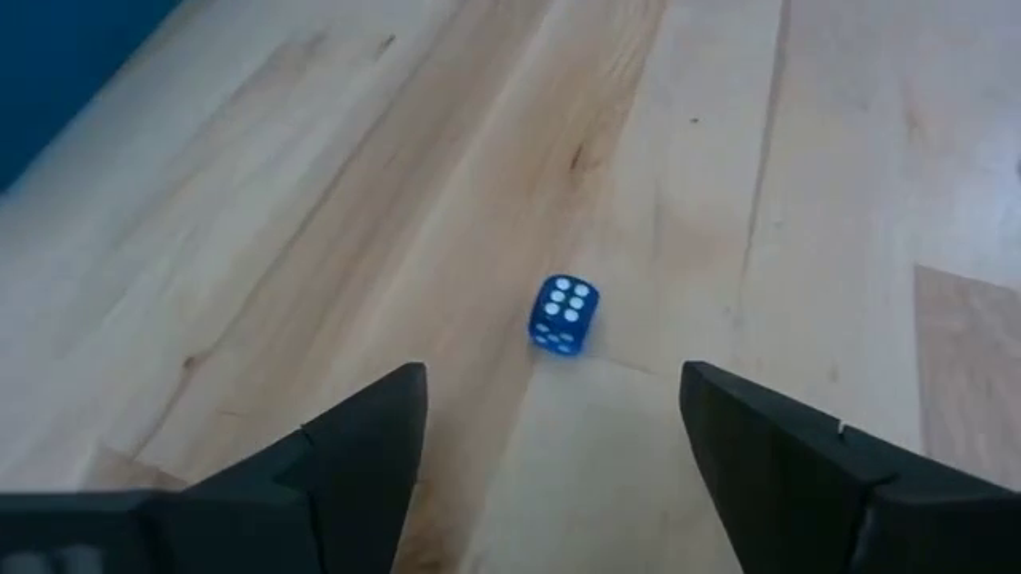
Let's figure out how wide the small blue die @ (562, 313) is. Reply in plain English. I'd put it at 1.4 cm.
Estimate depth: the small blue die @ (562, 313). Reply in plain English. 11.8 cm from the camera.
